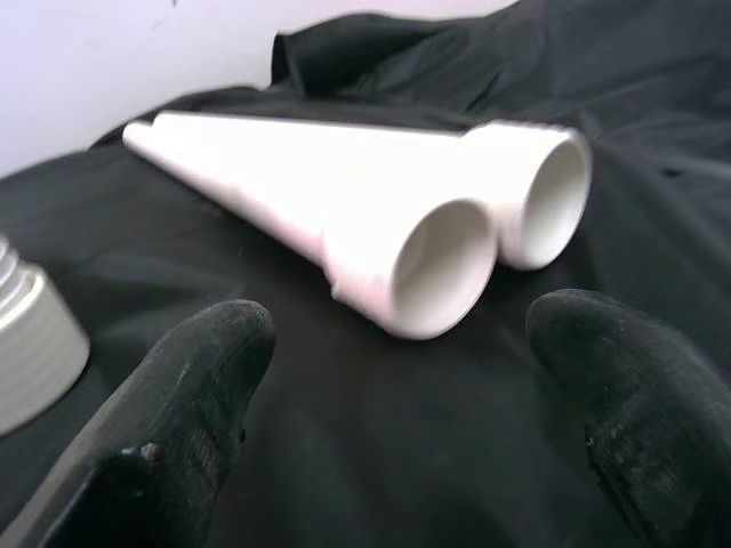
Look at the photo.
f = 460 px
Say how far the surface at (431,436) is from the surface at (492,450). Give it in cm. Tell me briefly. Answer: Close to 1.9cm.
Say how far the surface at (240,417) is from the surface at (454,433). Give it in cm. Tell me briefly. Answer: Close to 8.7cm.
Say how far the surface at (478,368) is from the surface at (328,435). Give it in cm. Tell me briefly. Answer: Close to 5.9cm.
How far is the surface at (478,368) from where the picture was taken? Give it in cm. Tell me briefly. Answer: 16.9cm.
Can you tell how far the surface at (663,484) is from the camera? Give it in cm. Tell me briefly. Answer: Close to 6.4cm.
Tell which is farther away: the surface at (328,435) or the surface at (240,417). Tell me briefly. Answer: The surface at (328,435) is further away.
